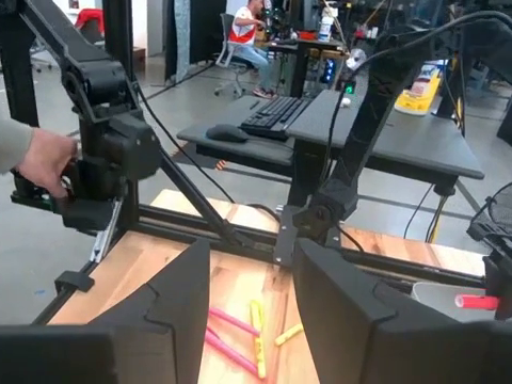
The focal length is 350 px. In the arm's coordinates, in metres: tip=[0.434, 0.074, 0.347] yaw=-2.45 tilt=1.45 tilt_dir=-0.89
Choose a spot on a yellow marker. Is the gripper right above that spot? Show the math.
Yellow marker: at (282, 339)
Where the gripper would land: below the image
Gap right in the image ~ 0.110 m
Gap up in the image ~ 0.260 m
Image right, in the arm's axes = (cos(yaw), sin(yaw)) = (cos(-2.45), sin(-2.45)) = (-0.770, -0.638)
Image up, in the arm's axes = (-sin(yaw), cos(yaw)) = (0.638, -0.770)
Move = gap right * image right + gap up * image up = 0.110 * (-0.770, -0.638) + 0.260 * (0.638, -0.770) = (0.081, -0.270) m
Target = tip + move = (0.434, 0.074) + (0.081, -0.270) = (0.515, -0.196) m
Length of the move = sqrt(0.081**2 + (-0.270)**2) = 0.282 m
Lined up (within 0.02 m)? 0.282 >= 0.02, so no
